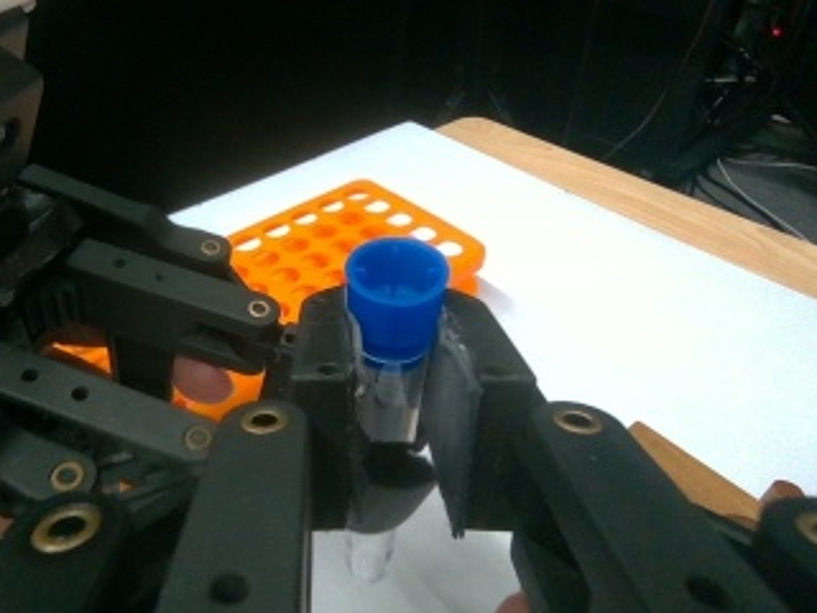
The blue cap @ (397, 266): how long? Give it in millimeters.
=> 18 mm.
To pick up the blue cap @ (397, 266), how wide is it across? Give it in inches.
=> 0.5 in.
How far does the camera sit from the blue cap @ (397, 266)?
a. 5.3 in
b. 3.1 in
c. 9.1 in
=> b
